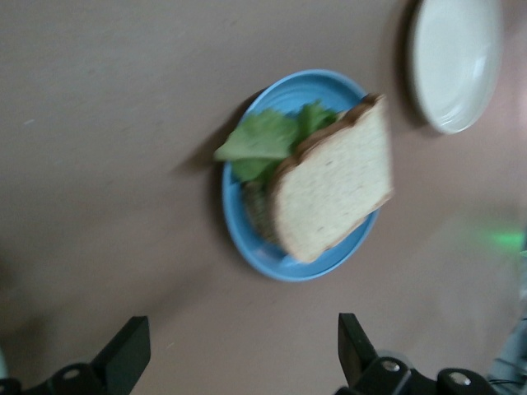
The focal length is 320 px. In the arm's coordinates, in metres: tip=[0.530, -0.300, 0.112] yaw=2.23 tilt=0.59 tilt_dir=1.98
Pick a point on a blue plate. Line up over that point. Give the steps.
Blue plate: at (300, 88)
Where the gripper would land: (174, 249)
Error right in the picture ≈ 0.127 m
Error up in the picture ≈ 0.132 m
Picture right, in the arm's axes = (cos(yaw), sin(yaw)) = (cos(2.23), sin(2.23)) = (-0.612, 0.790)
Picture up, in the arm's axes = (-sin(yaw), cos(yaw)) = (-0.790, -0.612)
Move = error right × picture right + error up × picture up = 0.127 × (-0.612, 0.790) + 0.132 × (-0.790, -0.612) = (-0.182, 0.020) m
New position = tip + move = (0.530, -0.300) + (-0.182, 0.020) = (0.348, -0.280) m
Distance to move = √((-0.182)² + 0.020²) = 0.183 m
Lined up to begin with (within 0.02 m)? 0.183 ≥ 0.02, so no
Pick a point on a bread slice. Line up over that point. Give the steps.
Bread slice: at (326, 187)
Where the gripper would land: (174, 249)
Error right in the picture ≈ 0.120 m
Error up in the picture ≈ 0.047 m
Picture right, in the arm's axes = (cos(yaw), sin(yaw)) = (cos(2.23), sin(2.23)) = (-0.612, 0.790)
Picture up, in the arm's axes = (-sin(yaw), cos(yaw)) = (-0.790, -0.612)
Move = error right × picture right + error up × picture up = 0.120 × (-0.612, 0.790) + 0.047 × (-0.790, -0.612) = (-0.111, 0.066) m
New position = tip + move = (0.530, -0.300) + (-0.111, 0.066) = (0.419, -0.234) m
Distance to move = √((-0.111)² + 0.066²) = 0.129 m
Lined up to begin with (within 0.02 m)? 0.129 ≥ 0.02, so no
